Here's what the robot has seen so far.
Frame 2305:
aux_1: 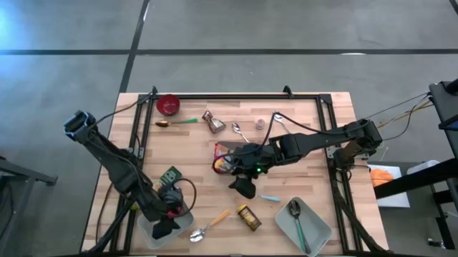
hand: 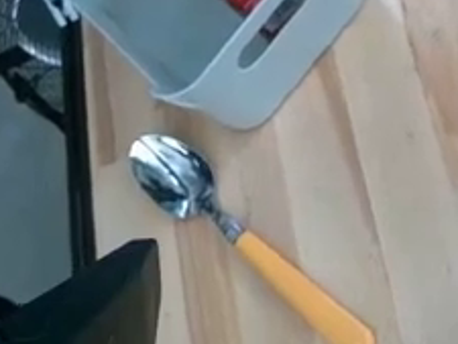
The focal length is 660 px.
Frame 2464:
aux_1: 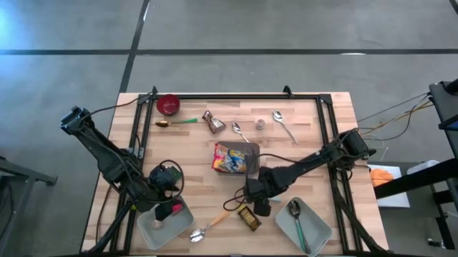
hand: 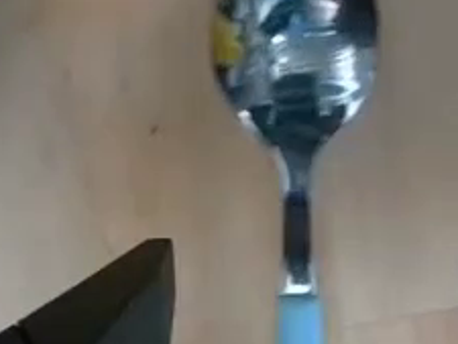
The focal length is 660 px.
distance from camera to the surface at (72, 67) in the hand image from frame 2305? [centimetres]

50.4cm

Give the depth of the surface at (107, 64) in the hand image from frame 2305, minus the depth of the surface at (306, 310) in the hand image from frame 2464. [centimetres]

35.7cm

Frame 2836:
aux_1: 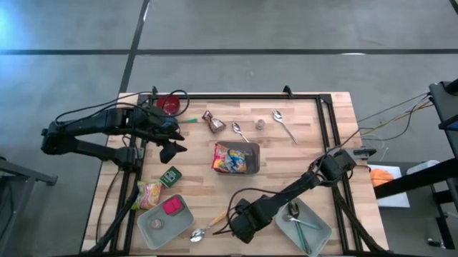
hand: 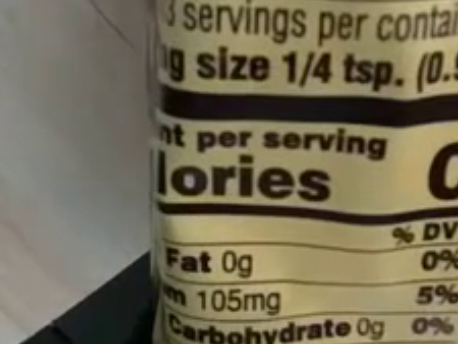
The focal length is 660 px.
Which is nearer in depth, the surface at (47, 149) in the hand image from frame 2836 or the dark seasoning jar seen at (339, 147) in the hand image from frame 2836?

the dark seasoning jar seen at (339, 147) in the hand image from frame 2836

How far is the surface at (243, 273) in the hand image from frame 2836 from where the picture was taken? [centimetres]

6.2cm

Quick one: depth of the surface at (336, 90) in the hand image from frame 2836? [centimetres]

5.5cm

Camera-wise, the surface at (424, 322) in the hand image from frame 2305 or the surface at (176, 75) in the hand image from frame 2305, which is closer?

the surface at (424, 322) in the hand image from frame 2305

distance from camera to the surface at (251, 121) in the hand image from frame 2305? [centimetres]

39.1cm

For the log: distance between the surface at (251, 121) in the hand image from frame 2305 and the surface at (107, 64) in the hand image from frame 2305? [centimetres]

14.8cm

